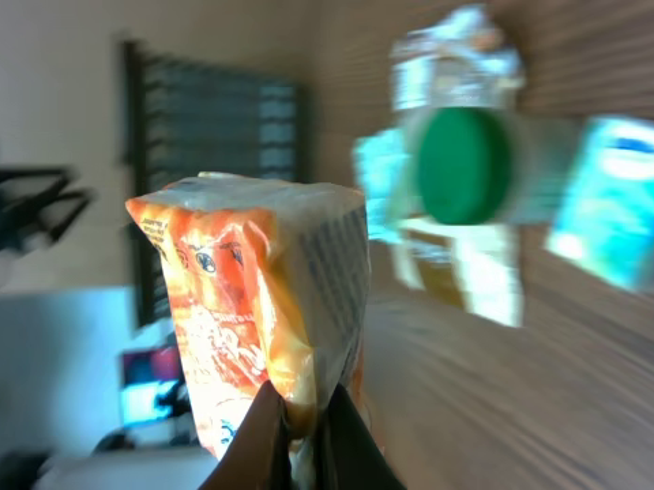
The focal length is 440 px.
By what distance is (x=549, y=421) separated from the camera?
11.38 inches

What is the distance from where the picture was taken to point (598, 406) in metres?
0.256

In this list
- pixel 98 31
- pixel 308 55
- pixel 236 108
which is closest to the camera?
pixel 236 108

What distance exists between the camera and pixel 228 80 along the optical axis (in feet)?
2.001

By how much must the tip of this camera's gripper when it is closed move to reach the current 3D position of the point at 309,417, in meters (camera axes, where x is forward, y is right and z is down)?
(-0.013, -0.001, -0.002)

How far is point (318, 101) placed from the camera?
667 millimetres

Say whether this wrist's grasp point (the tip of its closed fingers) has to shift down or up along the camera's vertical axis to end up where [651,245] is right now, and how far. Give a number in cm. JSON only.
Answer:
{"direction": "up", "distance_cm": 3.4}

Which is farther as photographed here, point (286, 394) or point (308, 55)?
point (308, 55)

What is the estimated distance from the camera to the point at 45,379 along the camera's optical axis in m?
2.954

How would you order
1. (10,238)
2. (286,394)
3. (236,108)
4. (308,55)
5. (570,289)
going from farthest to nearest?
1. (308,55)
2. (236,108)
3. (10,238)
4. (570,289)
5. (286,394)

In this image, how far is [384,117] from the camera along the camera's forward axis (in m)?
0.478

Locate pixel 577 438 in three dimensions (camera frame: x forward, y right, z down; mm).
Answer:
(270, 152, 118)

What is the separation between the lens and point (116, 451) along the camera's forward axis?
1.560 ft

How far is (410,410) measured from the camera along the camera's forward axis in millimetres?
452

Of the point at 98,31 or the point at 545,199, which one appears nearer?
the point at 545,199

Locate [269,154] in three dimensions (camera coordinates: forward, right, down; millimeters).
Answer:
(657, -86, -135)

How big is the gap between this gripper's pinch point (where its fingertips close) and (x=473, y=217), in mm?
167

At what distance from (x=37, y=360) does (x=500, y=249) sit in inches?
134.57

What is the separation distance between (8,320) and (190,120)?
2.978 metres

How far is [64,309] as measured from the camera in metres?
2.919

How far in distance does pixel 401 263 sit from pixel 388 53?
0.731 feet

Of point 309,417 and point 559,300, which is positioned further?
point 559,300

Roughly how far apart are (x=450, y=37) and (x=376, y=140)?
0.141 metres

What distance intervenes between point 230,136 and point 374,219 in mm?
289

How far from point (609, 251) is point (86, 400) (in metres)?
3.561

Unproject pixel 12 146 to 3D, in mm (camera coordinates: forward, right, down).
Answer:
(766, -559, -176)

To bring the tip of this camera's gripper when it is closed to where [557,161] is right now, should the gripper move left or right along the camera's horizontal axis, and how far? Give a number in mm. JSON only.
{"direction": "right", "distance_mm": 123}
